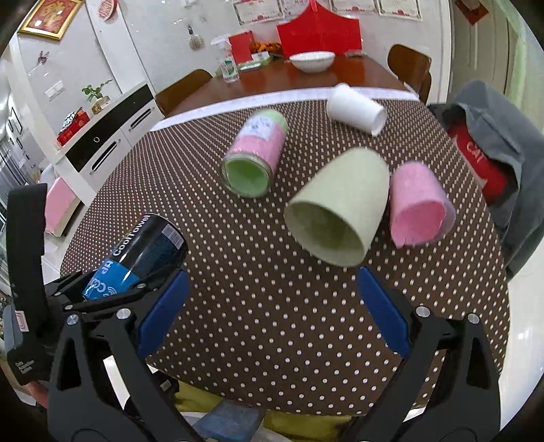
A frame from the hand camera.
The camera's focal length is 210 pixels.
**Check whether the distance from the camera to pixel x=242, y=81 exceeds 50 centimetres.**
Yes

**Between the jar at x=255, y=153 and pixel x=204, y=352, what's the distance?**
Approximately 21.9 centimetres

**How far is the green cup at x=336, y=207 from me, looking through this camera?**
Approximately 14.0 centimetres

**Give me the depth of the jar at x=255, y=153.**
Approximately 23.2 centimetres

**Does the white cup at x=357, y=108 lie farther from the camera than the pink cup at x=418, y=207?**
Yes

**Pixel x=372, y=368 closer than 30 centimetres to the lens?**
Yes

